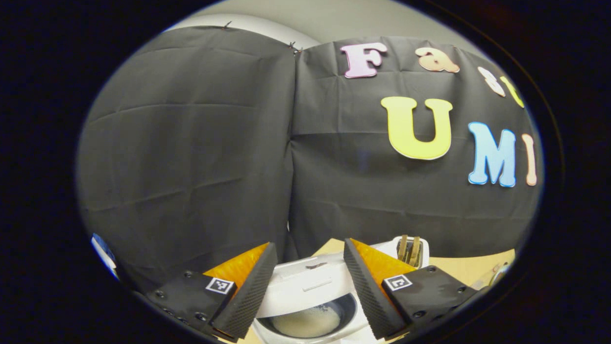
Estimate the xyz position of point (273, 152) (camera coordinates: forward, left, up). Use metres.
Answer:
(0.849, 0.177, 0.122)

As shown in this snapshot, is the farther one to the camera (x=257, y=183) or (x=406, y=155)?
(x=257, y=183)

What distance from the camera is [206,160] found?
1.907 ft

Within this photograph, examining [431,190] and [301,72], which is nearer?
[431,190]

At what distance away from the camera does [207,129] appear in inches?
22.44

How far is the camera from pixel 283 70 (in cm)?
82.7

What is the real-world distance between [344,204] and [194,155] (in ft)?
2.455

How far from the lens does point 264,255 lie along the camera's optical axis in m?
0.118

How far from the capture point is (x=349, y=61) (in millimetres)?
685

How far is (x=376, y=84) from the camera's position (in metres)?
0.619

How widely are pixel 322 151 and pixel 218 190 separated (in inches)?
22.32

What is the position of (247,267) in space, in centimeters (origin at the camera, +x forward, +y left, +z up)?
(9.4, 4.6, -8.3)

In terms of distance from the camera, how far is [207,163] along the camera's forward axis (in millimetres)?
589

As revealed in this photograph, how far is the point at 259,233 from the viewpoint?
0.796 metres

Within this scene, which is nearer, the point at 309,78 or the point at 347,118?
the point at 347,118

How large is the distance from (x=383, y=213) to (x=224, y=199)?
752mm

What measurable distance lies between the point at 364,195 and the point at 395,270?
655 millimetres

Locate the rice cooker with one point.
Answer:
[313, 301]
